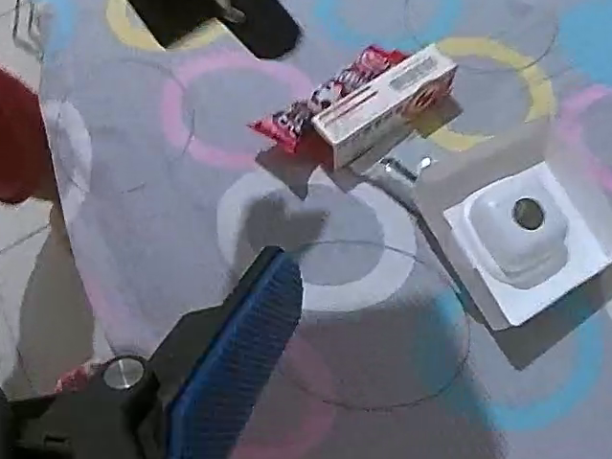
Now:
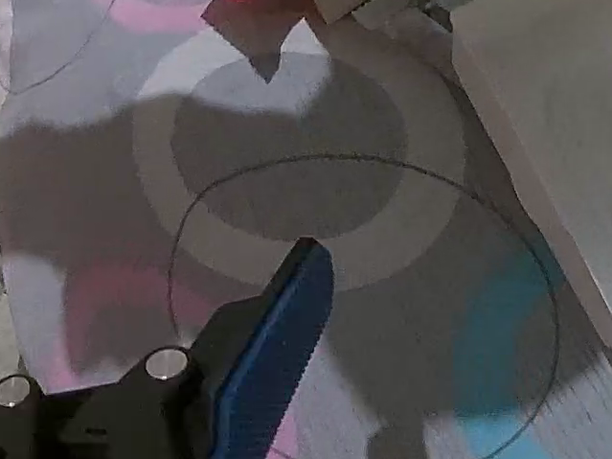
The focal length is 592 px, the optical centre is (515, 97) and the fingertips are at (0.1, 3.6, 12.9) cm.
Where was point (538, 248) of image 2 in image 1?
[456, 287]
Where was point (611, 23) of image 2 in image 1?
[490, 173]
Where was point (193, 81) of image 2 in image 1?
[254, 200]
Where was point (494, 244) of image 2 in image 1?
[434, 287]
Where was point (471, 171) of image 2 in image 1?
[420, 250]
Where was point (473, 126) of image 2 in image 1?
[420, 228]
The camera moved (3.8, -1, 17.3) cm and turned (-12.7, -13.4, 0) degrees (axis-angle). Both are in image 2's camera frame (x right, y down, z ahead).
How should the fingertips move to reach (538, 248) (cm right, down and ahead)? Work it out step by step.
Match in image 1: (456, 287)
Lens distortion: too large to triangulate
Estimated depth ≈ 17.0 cm
Right of the camera ≈ 0.7 cm
Down from the camera ≈ 4.5 cm
Offset = (right, down, depth) - fingertips = (0.7, 4.5, 17.0) - (0.1, 3.6, 12.9) = (0.6, 0.9, 4.1) cm
Is that point where the fingertips would close? no
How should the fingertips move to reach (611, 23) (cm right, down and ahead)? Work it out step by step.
Match in image 1: (490, 173)
Lens distortion: too large to triangulate
Estimated depth ≈ 17.5 cm
Right of the camera = (x - centre x) · depth / focal length = (611 - 515) · 17.5 / 592 = 2.8 cm
Down from the camera = (y - centre y) · depth / focal length = (23 - 97) · 17.5 / 592 = -2.2 cm
Offset = (right, down, depth) - fingertips = (2.8, -2.2, 17.5) - (0.1, 3.6, 12.9) = (2.7, -5.8, 4.6) cm
Is that point where the fingertips would close? no
